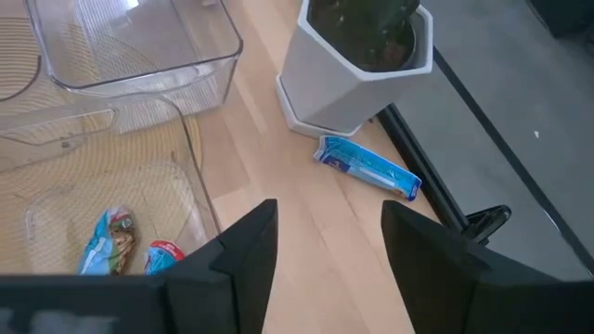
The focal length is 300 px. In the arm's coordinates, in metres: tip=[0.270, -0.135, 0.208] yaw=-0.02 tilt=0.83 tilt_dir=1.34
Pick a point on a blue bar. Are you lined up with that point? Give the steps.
Blue bar: at (367, 167)
Where the gripper would land, going straight down: (259, 274)
Offset right in the image ≈ 0.116 m
Offset up in the image ≈ 0.117 m
Image right, in the arm's axes = (cos(yaw), sin(yaw)) = (cos(-0.02), sin(-0.02)) = (1.000, -0.020)
Image up, in the arm's axes = (-sin(yaw), cos(yaw)) = (0.020, 1.000)
Move = offset right × image right + offset up × image up = 0.116 × (1.000, -0.020) + 0.117 × (0.020, 1.000) = (0.118, 0.115) m
Target = tip + move = (0.270, -0.135) + (0.118, 0.115) = (0.388, -0.020) m
Distance to move = √(0.118² + 0.115²) = 0.165 m
Lined up (within 0.02 m)? 0.165 ≥ 0.02, so no
